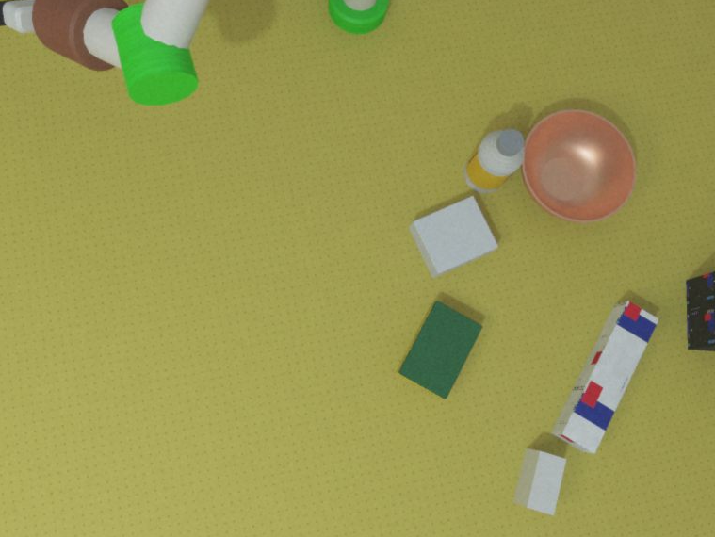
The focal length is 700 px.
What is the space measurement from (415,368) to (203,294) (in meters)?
0.277

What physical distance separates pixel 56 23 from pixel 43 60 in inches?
12.01

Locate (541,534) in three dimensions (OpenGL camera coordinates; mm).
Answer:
(224, -324, -851)

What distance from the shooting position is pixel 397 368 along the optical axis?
0.870m

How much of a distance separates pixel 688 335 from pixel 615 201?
0.665ft

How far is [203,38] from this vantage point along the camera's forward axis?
93.0 centimetres

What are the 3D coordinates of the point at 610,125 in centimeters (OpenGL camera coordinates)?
(32.8, 18.5, -90.0)

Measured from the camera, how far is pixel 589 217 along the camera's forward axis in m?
0.901

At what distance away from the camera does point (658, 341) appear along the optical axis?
91.2 centimetres

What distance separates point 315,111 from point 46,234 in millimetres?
372

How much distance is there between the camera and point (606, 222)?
3.072 ft

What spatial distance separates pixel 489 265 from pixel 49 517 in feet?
1.996

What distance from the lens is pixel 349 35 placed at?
0.951 meters

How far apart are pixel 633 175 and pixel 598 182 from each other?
2.10 inches

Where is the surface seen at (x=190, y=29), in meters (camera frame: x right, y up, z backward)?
(-0.144, 0.206, -0.600)

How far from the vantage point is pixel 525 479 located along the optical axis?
0.840 meters

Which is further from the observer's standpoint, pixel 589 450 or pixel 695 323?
pixel 695 323

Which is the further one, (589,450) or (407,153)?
(407,153)

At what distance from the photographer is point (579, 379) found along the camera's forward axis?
34.81 inches

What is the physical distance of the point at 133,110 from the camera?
901 mm
